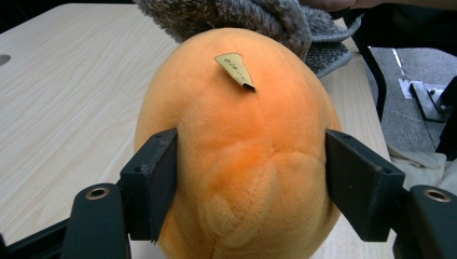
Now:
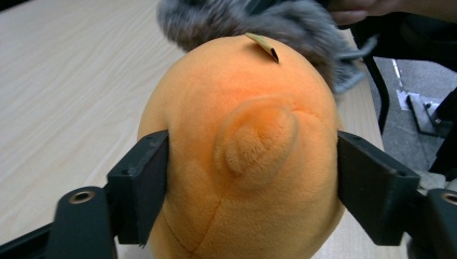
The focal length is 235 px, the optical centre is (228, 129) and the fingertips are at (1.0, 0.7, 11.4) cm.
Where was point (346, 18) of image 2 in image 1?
[335, 5]
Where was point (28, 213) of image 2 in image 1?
[51, 207]
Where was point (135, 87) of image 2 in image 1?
[140, 88]
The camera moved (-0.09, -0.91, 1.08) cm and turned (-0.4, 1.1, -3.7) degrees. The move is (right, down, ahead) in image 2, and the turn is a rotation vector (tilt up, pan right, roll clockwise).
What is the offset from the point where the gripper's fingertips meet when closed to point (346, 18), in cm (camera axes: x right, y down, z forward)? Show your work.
In image 1: (335, 5)
Lens distortion: small
Corrected for the turn = (335, 5) rotated by (0.4, -1.1, 3.7) degrees = (338, 11)
Shift in x = 338 - 346 = -8 px, too small to triangulate
Estimated depth ≈ 20.5 cm
Right of the camera ≈ 10.4 cm
Down from the camera ≈ -9.8 cm
Offset = (right, down, depth) - fingertips = (10.4, -9.8, 20.5) - (1.0, 0.7, 11.4) = (9.4, -10.5, 9.1) cm
Between the fingers? no
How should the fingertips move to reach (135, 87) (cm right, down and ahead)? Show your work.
In image 1: (140, 88)
Lens distortion: small
Corrected for the turn = (140, 88) rotated by (0.4, -1.1, 3.7) degrees = (138, 80)
Shift in y = 80 - 87 = -7 px, too small to triangulate
Estimated depth ≈ 26.1 cm
Right of the camera = (x - centre x) × depth / focal length = (135 - 228) × 26.1 / 235 = -10.3 cm
Down from the camera = (y - centre y) × depth / focal length = (87 - 129) × 26.1 / 235 = -4.7 cm
Offset = (right, down, depth) - fingertips = (-10.3, -4.7, 26.1) - (1.0, 0.7, 11.4) = (-11.3, -5.4, 14.7) cm
Between the fingers? no
